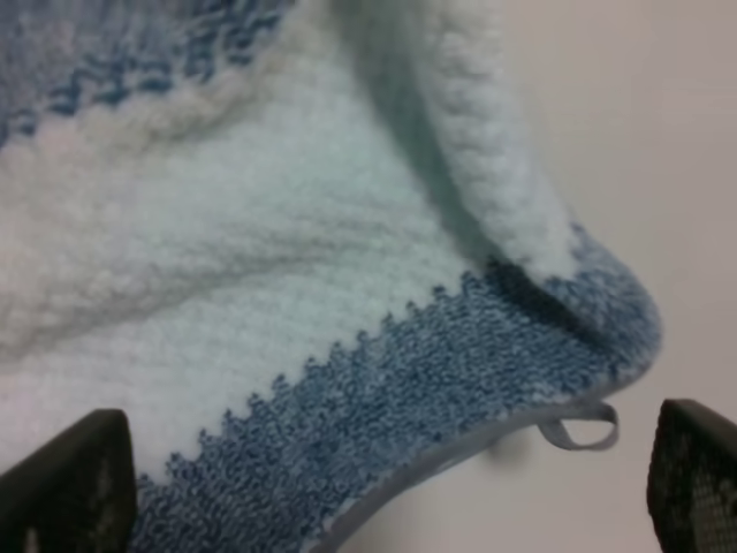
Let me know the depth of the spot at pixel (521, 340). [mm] Maybe 200 mm.
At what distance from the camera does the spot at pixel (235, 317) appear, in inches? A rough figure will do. Approximately 7 in.
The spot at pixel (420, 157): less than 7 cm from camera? No
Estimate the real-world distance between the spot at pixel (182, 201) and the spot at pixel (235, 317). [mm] ~38 mm
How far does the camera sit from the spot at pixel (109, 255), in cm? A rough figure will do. Approximately 15 cm.
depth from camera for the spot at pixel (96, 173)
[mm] Maybe 141 mm.
